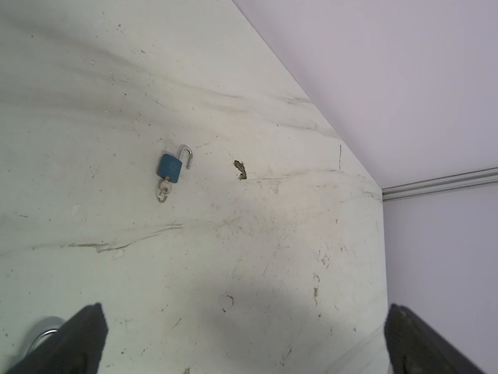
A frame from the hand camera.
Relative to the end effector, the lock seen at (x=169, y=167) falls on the left.
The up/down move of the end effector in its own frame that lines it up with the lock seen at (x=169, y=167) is 6 cm down.
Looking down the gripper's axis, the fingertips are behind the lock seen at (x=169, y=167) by 23 cm.
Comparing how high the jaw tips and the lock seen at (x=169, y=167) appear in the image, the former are lower.
